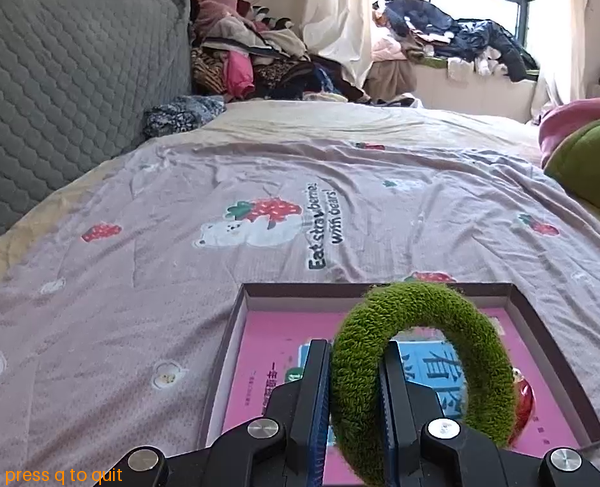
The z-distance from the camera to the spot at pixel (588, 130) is 0.636m.
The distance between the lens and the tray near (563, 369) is 0.276m.
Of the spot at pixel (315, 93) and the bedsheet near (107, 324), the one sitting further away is the spot at pixel (315, 93).
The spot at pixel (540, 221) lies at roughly 0.572m from the camera.
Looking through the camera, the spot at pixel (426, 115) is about 1.404m away.
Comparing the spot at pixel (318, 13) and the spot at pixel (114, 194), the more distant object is the spot at pixel (318, 13).
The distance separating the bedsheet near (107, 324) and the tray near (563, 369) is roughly 0.448m.
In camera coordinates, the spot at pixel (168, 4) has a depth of 1.398m.
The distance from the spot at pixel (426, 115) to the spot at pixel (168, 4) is 1.184m.
